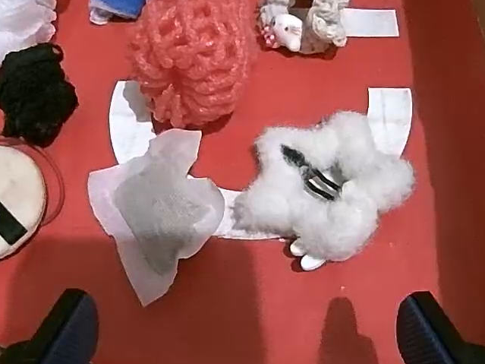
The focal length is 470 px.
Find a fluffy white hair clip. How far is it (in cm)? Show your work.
Location: (322, 191)
Edges: (273, 234), (369, 127)
Size in pixels = sqrt((369 - 273)^2 + (234 - 127)^2) = 144 px
Actual size: about 5.5 cm
Distance = focal length * actual size / size in pixels = 470 * 5.5 / 144 = 18.0 cm
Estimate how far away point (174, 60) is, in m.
0.160
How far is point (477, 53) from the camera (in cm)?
17.3
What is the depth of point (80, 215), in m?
0.186
